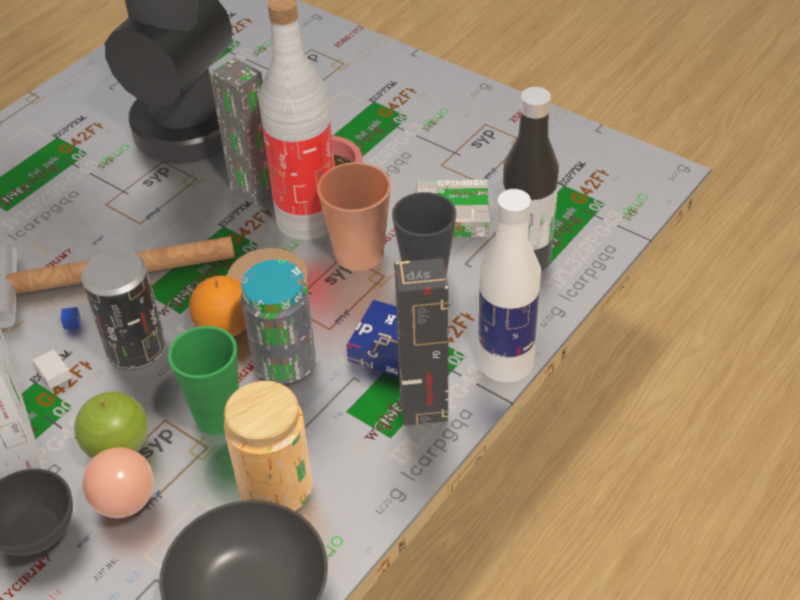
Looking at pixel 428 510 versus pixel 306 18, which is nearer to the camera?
pixel 428 510

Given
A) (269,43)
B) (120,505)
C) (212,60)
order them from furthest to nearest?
(269,43) > (212,60) > (120,505)

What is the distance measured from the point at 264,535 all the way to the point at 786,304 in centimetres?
162.0

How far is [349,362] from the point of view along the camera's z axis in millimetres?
1268

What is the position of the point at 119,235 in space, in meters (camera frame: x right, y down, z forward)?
(-0.337, -0.078, 1.415)

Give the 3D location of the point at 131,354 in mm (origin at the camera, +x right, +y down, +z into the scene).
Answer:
(-285, 58, 1250)

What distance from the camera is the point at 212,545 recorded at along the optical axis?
3.608 ft

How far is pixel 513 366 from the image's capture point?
1.225 metres

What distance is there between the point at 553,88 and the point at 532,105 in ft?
5.903

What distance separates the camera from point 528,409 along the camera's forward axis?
2.257m

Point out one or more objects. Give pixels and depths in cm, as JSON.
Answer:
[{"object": "block", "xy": [52, 368], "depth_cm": 125.4}, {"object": "bottle", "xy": [535, 170], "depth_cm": 124.1}]

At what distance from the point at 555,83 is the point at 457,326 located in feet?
5.855

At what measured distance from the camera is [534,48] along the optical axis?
10.045 feet

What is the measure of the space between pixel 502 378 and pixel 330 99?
0.534 m

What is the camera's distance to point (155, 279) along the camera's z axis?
1363 mm

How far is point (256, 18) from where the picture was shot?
1723 millimetres

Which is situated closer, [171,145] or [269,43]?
[171,145]

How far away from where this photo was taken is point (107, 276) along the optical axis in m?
1.196
